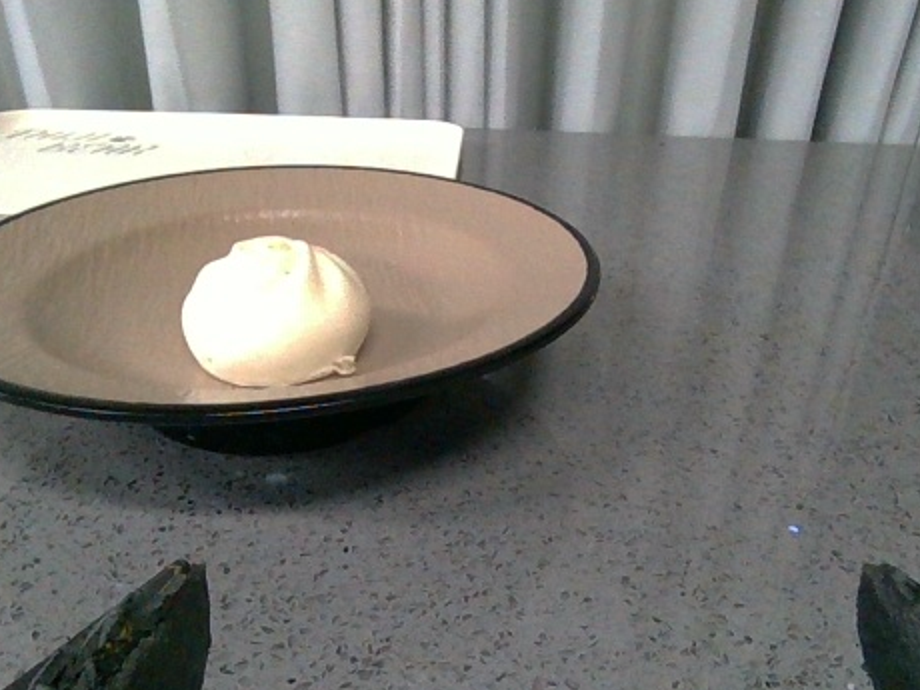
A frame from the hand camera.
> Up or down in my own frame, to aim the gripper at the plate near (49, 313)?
down
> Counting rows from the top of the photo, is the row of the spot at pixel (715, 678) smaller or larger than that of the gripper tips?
larger
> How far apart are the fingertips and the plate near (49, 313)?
about 22.1 centimetres
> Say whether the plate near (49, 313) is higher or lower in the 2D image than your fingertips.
higher
